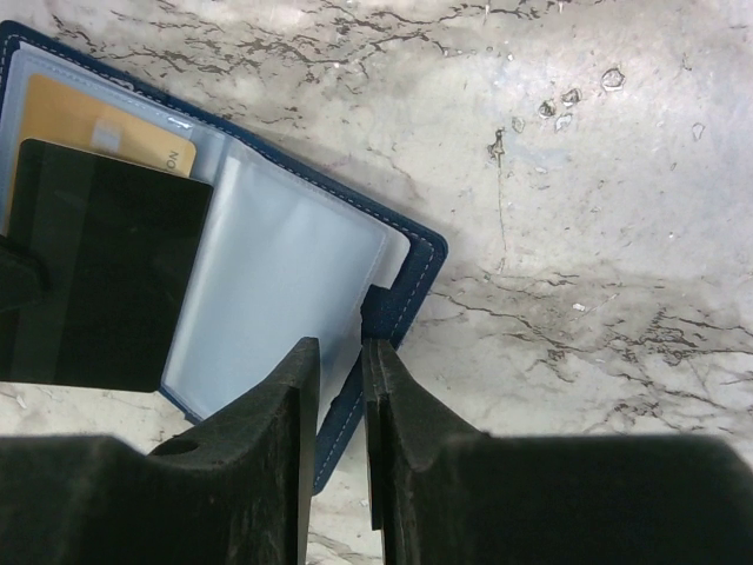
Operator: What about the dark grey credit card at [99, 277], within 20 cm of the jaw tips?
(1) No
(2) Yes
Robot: 2
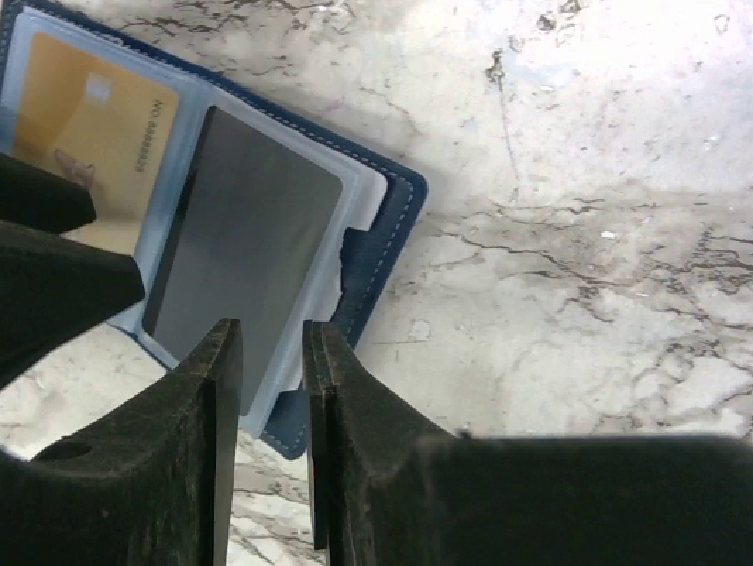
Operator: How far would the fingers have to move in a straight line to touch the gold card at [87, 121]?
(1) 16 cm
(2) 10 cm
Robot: 2
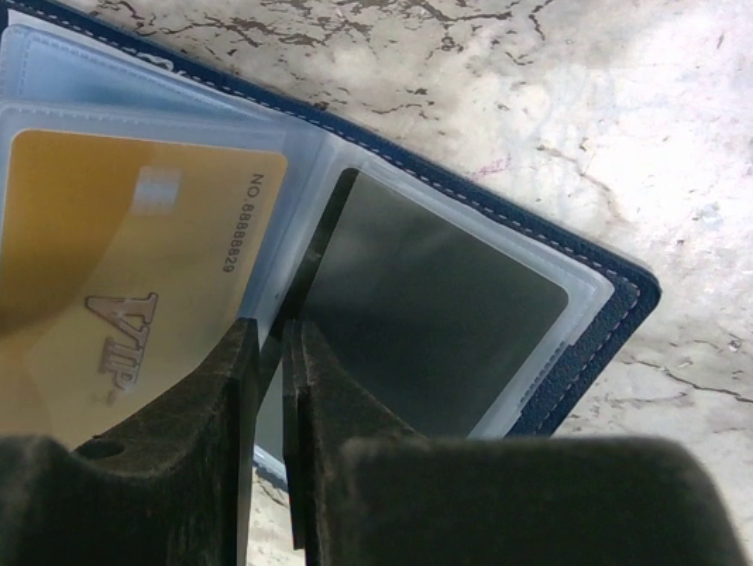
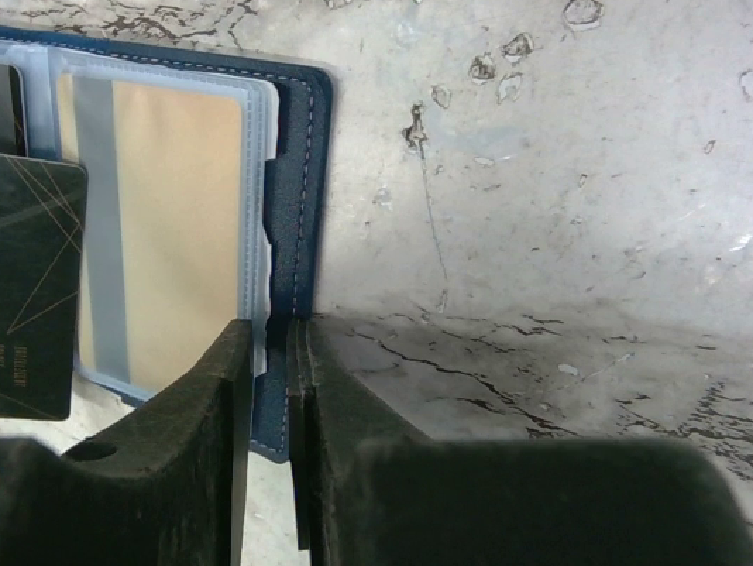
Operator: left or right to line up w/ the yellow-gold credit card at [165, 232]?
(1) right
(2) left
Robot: 2
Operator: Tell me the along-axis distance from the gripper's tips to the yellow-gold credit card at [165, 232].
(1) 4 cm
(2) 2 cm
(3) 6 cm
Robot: 2
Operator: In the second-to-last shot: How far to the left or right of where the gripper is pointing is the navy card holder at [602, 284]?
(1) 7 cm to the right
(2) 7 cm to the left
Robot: 1
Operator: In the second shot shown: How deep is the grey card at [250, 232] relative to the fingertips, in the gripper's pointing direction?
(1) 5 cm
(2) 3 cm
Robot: 1
